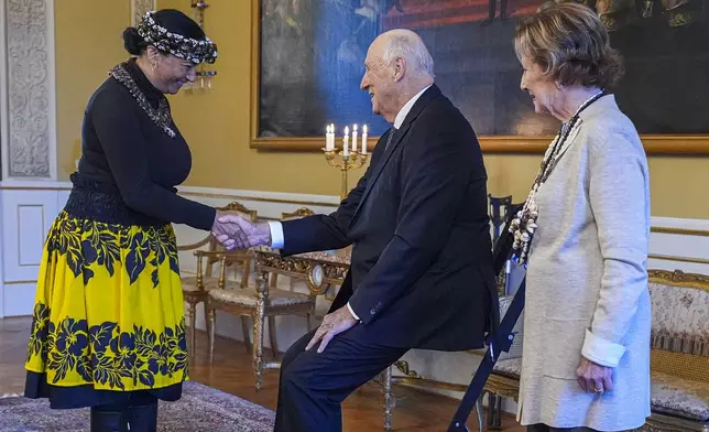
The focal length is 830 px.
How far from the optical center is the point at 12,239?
6438mm

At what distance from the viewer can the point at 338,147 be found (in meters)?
4.83

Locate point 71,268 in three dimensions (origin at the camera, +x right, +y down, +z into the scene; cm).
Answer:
(-84, 16, 247)

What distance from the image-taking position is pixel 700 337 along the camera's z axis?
302 cm

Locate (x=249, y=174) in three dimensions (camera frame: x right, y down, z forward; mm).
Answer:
(-718, -282, 5672)

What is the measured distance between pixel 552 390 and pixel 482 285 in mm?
457

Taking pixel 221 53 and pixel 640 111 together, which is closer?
pixel 640 111

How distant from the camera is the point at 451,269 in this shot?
219 cm

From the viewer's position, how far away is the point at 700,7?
10.4 feet

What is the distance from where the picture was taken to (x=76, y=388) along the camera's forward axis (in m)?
2.48

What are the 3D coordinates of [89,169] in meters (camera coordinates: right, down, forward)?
(-0.80, -0.14, 2.51)

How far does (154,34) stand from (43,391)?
3.74 feet

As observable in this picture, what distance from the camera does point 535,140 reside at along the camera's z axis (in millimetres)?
3783

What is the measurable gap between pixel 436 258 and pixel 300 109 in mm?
3127

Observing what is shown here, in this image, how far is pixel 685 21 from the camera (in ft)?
10.6

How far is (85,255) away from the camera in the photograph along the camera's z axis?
246 centimetres

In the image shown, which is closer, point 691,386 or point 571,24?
point 571,24

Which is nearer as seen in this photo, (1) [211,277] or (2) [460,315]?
(2) [460,315]

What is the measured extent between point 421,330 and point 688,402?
1.03m

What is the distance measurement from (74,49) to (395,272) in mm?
5247

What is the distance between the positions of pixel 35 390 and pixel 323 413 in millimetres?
957

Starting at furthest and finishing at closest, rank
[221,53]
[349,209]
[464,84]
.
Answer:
[221,53], [464,84], [349,209]

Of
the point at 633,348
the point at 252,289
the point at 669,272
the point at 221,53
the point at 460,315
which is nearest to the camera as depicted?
the point at 633,348
